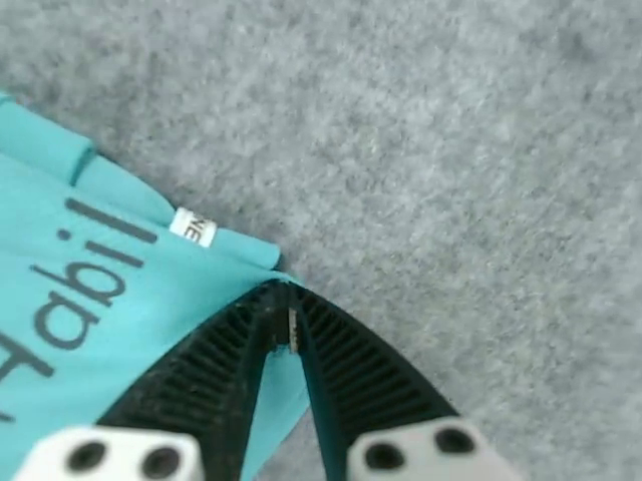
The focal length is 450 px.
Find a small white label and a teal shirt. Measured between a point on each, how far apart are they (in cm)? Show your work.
Small white label: at (193, 226), depth ~ 12.1 cm
Teal shirt: at (91, 302), depth ~ 11.9 cm
Difference across the image ~ 3.2 cm
Depth difference = 12.1 - 11.9 = 0.2 cm
Straight-line distance = sqrt(difference across the image**2 + depth difference**2) = sqrt(3.2**2 + 0.2**2) = 3.2 cm
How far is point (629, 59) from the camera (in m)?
0.13
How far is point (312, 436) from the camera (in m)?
0.14
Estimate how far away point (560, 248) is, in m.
0.14
